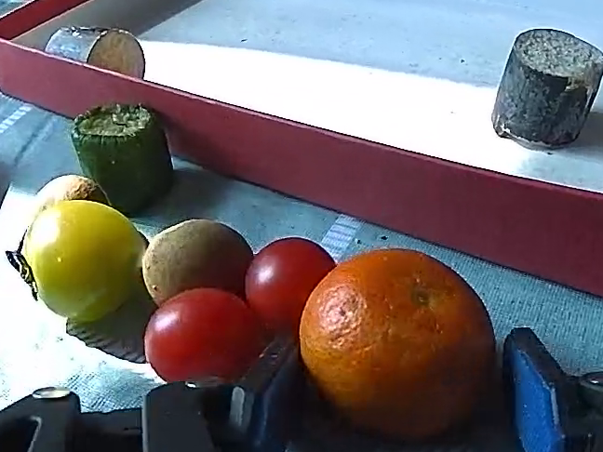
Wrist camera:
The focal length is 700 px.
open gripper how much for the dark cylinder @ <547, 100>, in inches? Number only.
1.3
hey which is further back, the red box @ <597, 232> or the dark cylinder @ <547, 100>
dark cylinder
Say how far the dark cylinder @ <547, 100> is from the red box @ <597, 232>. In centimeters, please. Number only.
7.5
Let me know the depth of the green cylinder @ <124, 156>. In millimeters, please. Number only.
218
